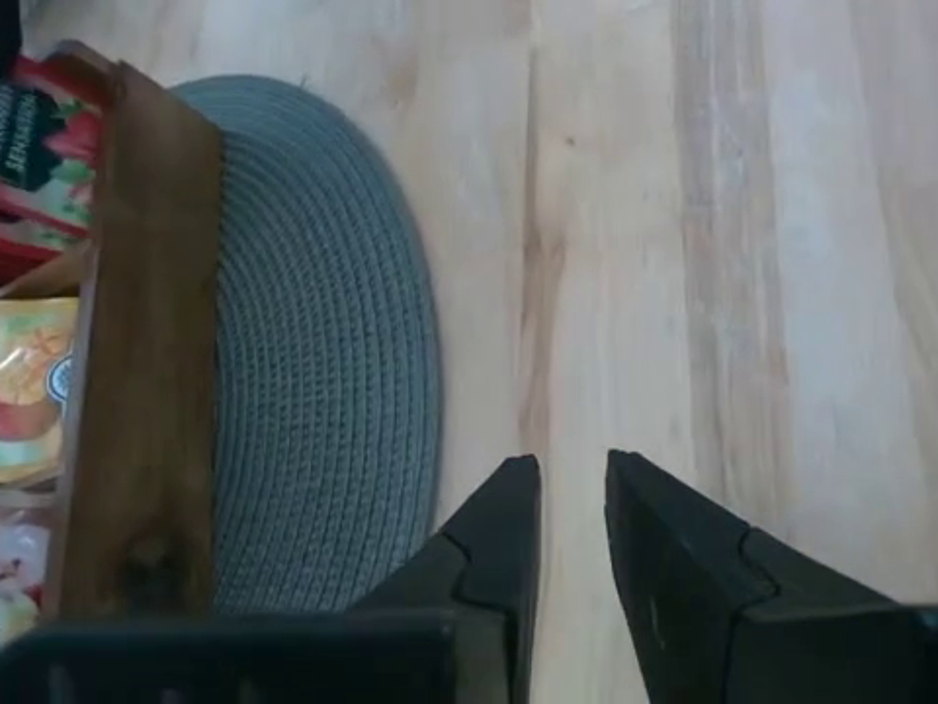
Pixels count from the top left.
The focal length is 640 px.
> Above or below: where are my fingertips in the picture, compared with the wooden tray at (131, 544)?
above
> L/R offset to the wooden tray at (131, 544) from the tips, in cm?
12.4 left
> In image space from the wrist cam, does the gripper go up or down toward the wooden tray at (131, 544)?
down
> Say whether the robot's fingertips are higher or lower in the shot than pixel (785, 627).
higher
